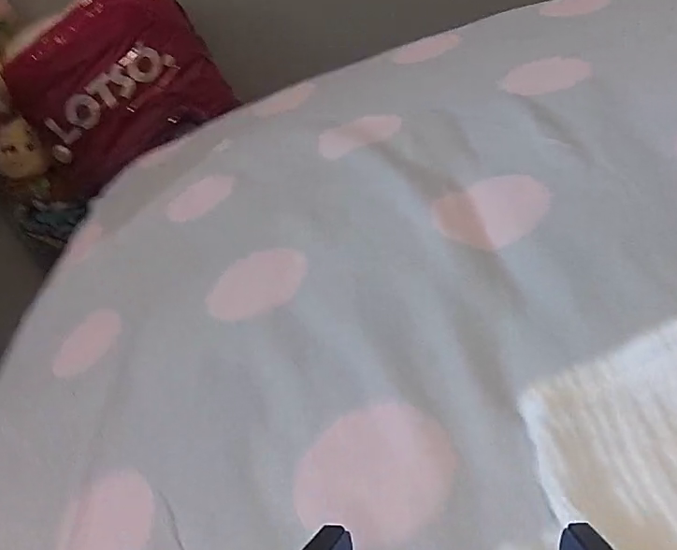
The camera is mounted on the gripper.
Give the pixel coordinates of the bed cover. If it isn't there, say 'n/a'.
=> x=364, y=237
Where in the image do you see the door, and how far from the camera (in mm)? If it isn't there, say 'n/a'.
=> n/a
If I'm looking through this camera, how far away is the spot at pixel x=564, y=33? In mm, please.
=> 560
